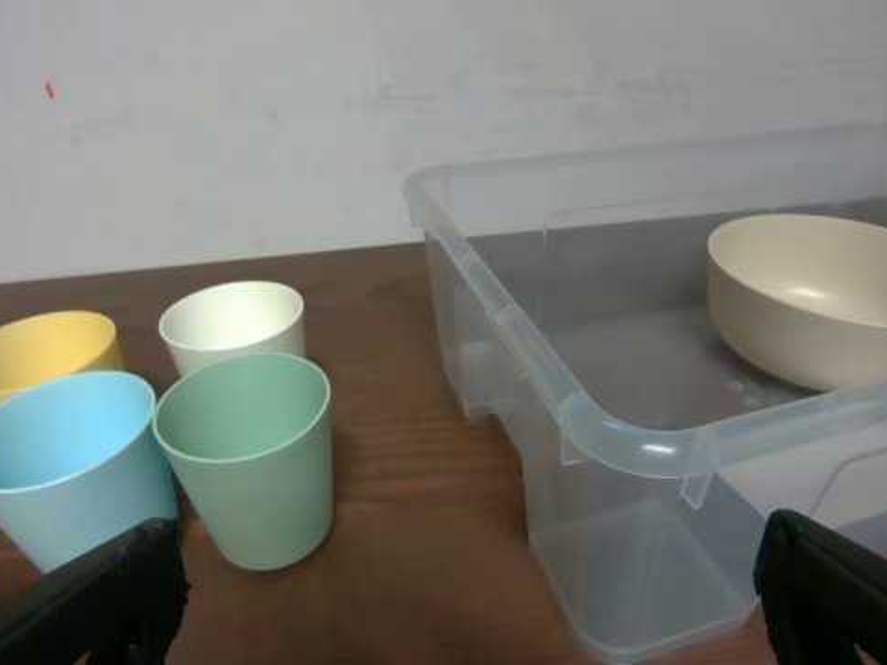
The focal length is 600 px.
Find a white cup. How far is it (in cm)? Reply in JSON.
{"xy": [239, 320], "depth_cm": 36.5}
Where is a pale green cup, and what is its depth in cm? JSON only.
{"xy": [243, 418], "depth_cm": 30.9}
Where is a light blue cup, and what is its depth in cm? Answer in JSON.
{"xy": [54, 486], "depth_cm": 23.0}
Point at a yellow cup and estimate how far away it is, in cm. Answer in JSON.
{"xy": [54, 344], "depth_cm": 33.6}
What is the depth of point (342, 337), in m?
0.47
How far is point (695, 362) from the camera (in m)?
0.42
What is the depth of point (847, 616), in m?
0.07
